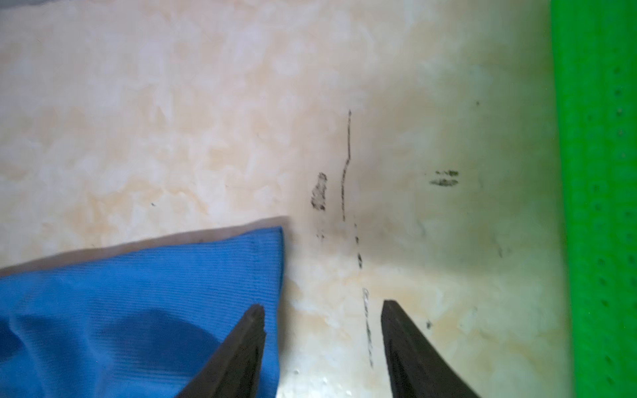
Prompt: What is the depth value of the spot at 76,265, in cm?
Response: about 15.9 cm

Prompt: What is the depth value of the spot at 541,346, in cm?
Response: about 11.8 cm

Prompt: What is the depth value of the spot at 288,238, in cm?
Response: about 14.3 cm

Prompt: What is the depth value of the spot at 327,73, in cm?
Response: about 14.6 cm

